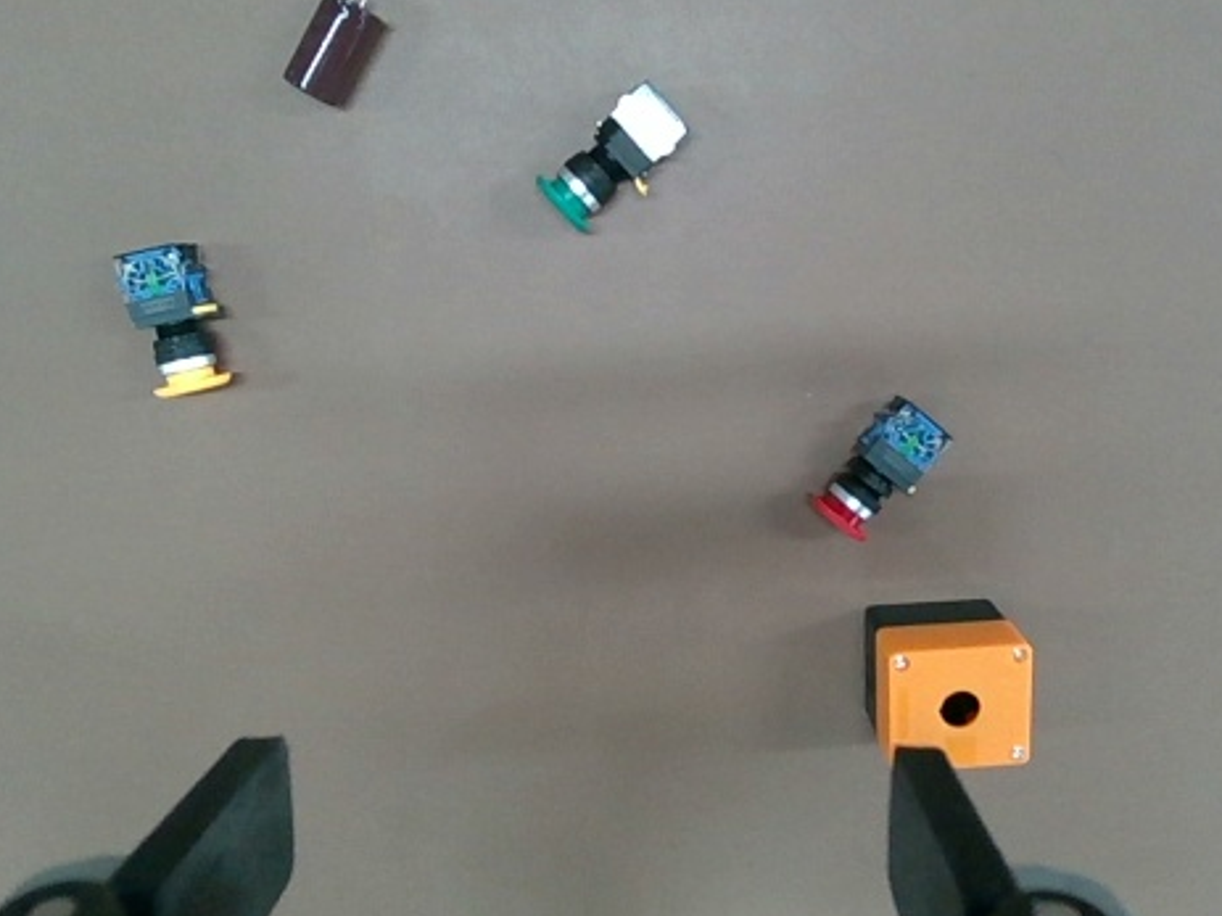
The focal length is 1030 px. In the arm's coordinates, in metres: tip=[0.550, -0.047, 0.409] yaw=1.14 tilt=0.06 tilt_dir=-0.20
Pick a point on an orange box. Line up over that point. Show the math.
Orange box: pixel (951, 666)
Spot straight below the gripper: (629, 377)
Error right in the picture ~ 0.167 m
Error up in the picture ~ -0.149 m
Picture right, in the arm's axes = (cos(yaw), sin(yaw)) = (cos(1.14), sin(1.14)) = (0.418, 0.909)
Picture up, in the arm's axes = (-sin(yaw), cos(yaw)) = (-0.909, 0.418)
Move = error right * picture right + error up * picture up = 0.167 * (0.418, 0.909) + (-0.149) * (-0.909, 0.418) = (0.205, 0.090) m
Goal = tip + move = (0.550, -0.047) + (0.205, 0.090) = (0.755, 0.043) m
Distance to move = sqrt(0.205**2 + 0.090**2) = 0.224 m
Lined up already (within 0.02 m)? 0.224 >= 0.02, so no
